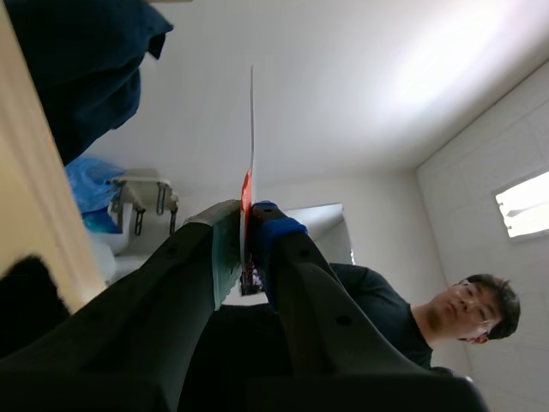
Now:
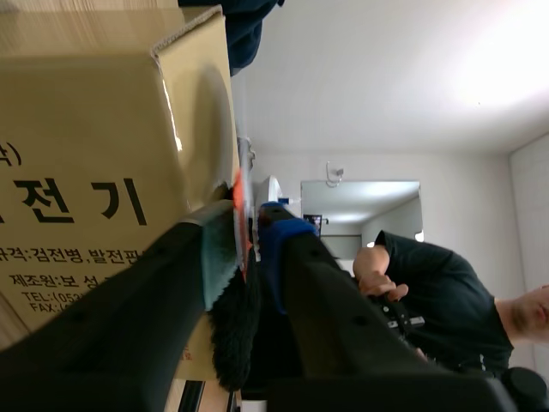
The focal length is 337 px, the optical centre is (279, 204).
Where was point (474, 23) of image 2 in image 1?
[358, 61]
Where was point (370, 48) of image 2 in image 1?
[271, 87]
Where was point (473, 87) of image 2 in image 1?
[370, 114]
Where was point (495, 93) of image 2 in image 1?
[390, 118]
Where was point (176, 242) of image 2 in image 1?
on the gripper
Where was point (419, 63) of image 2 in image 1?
[319, 98]
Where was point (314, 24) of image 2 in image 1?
[214, 69]
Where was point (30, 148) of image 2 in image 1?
out of view
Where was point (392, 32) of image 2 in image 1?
[288, 71]
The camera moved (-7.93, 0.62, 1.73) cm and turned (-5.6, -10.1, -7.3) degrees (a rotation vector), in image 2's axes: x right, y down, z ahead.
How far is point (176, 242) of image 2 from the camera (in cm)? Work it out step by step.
In image 1: it moves with the camera, so can't triangulate
Depth ≈ 9.1 cm
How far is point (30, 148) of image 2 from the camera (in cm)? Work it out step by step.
In image 1: out of view, so can't triangulate
Depth ≈ 10.5 cm
